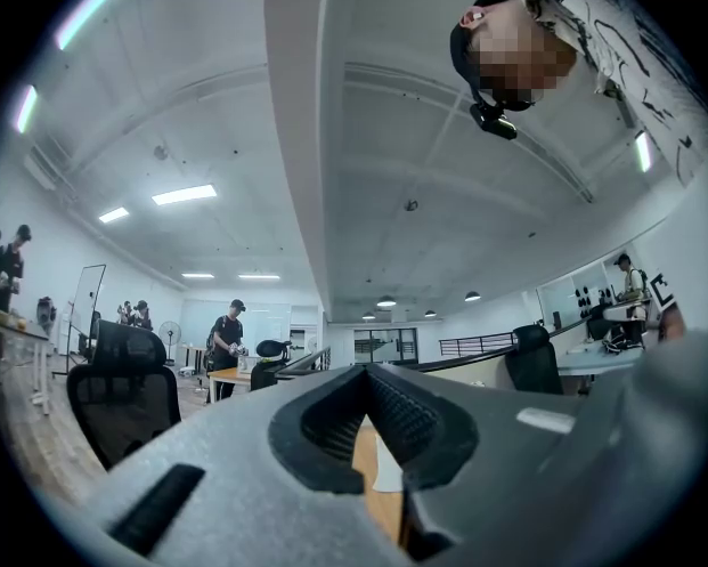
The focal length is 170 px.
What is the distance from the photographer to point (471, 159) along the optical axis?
1.955 metres

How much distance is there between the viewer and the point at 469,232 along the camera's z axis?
351.9 centimetres

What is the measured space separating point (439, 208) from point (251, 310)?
18.939 feet

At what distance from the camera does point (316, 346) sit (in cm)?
527.6

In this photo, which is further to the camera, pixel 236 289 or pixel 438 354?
pixel 438 354

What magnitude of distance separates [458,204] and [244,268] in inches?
239.11

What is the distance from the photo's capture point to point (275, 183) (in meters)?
2.625

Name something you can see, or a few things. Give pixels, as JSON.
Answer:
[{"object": "shirt", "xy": [389, 471]}]

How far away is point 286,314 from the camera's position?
5.217 metres

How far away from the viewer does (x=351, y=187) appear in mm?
2627

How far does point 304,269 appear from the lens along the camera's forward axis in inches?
218.31

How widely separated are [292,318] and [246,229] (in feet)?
9.693

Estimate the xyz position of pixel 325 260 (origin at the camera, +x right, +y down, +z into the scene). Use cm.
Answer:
(-37.0, -29.6, 220.8)

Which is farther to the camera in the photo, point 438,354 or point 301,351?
point 438,354

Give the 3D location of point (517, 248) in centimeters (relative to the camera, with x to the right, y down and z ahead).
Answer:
(477.6, -103.4, 382.1)

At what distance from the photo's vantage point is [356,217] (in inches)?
128.18

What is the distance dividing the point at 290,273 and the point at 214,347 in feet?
12.360

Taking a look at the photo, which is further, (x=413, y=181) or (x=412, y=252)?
(x=412, y=252)
